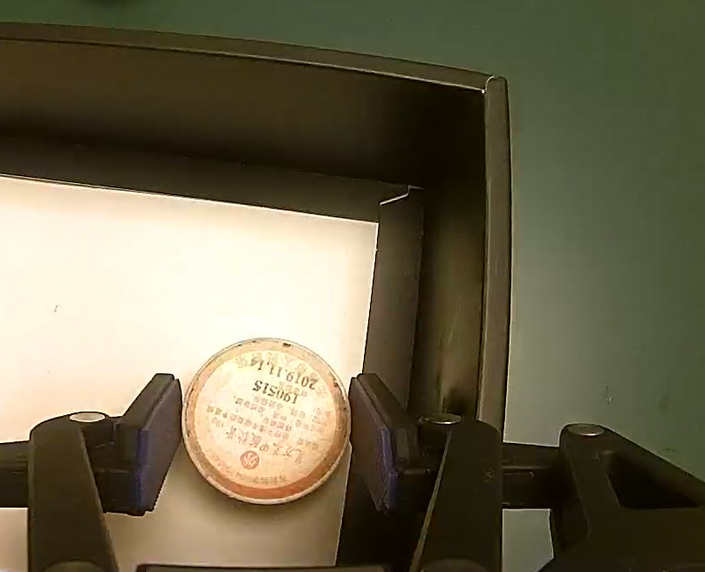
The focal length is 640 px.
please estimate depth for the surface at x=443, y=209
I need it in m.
About 0.172 m
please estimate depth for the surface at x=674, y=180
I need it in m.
About 0.222 m
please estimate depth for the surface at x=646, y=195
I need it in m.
About 0.217 m
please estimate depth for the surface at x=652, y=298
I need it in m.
About 0.206 m
